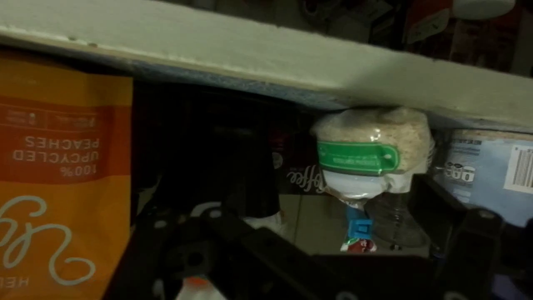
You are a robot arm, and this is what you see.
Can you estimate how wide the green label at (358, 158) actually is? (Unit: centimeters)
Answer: 2.0 centimeters
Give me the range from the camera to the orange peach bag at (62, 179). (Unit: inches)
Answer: 6.5 inches
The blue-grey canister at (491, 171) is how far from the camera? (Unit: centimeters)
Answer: 22.6 centimeters
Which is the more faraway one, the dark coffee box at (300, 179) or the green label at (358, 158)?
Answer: the dark coffee box
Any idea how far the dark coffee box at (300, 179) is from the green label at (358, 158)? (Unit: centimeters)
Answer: 13.3 centimeters
